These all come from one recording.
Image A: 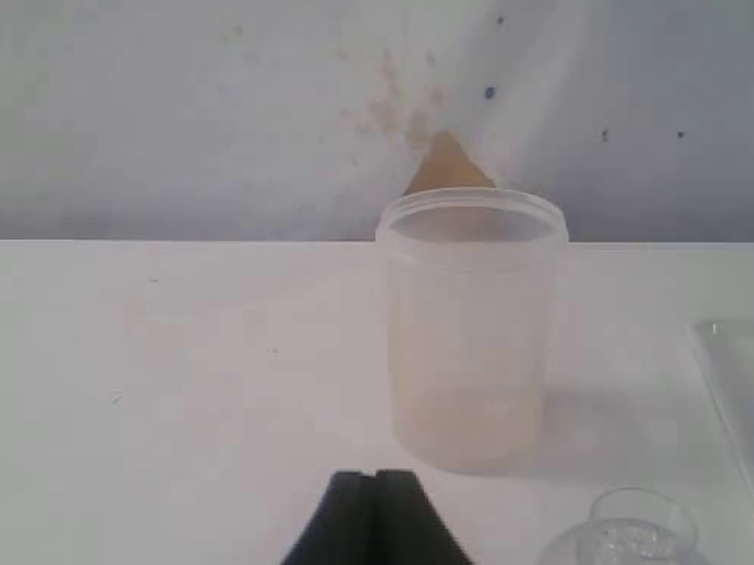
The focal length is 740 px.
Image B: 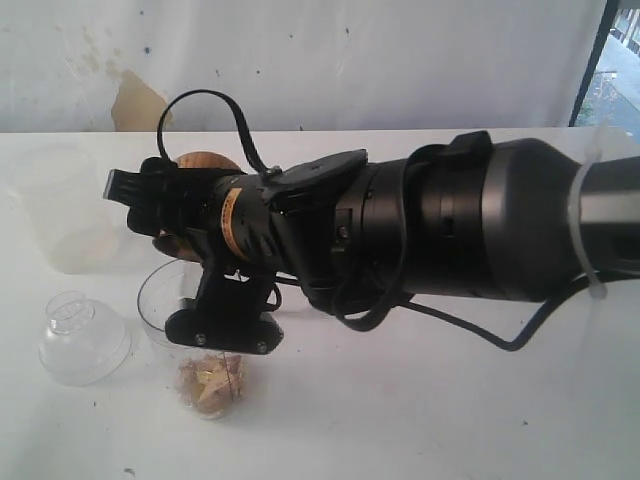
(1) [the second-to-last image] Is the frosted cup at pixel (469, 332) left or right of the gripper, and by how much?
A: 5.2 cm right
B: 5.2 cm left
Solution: A
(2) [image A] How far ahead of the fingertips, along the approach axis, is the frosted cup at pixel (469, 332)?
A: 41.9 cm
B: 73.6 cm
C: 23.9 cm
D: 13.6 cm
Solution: C
